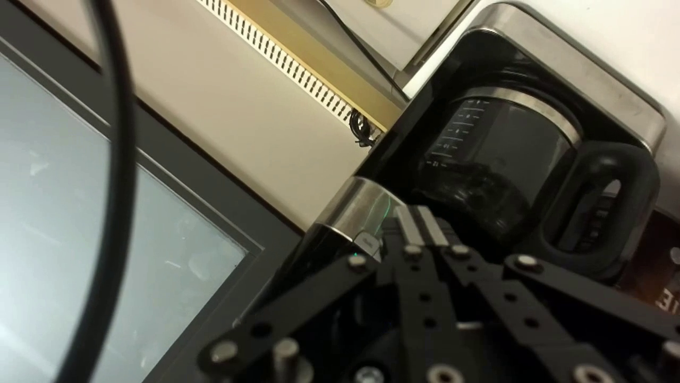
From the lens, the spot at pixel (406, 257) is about 0.126 m away.
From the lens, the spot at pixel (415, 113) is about 0.349 m away.
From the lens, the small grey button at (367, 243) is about 0.255 m away.
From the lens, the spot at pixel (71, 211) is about 0.604 m away.
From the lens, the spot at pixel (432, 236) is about 0.144 m away.
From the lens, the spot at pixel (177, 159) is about 0.590 m away.
